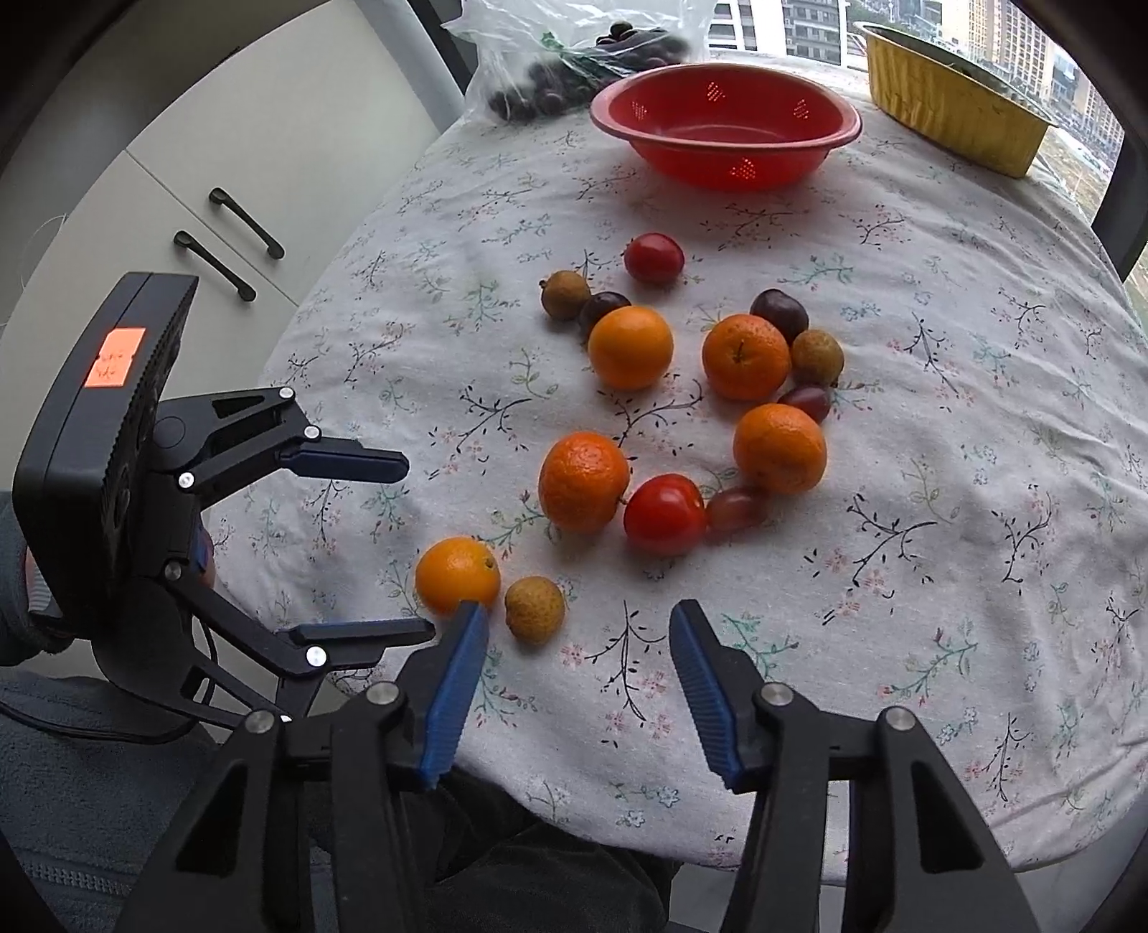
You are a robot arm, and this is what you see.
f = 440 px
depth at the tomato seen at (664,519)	16 cm
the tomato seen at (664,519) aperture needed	3 cm
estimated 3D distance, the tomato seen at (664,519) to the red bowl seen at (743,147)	21 cm
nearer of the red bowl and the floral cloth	The red bowl
